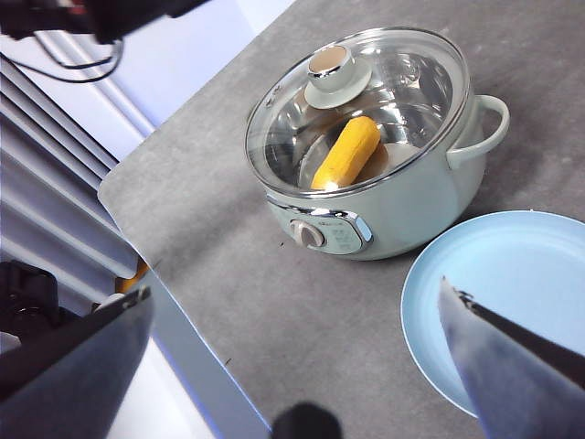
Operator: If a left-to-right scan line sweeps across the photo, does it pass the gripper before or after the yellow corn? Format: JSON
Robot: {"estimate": "before"}
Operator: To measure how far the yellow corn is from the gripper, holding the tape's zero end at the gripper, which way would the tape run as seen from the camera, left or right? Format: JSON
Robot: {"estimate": "right"}
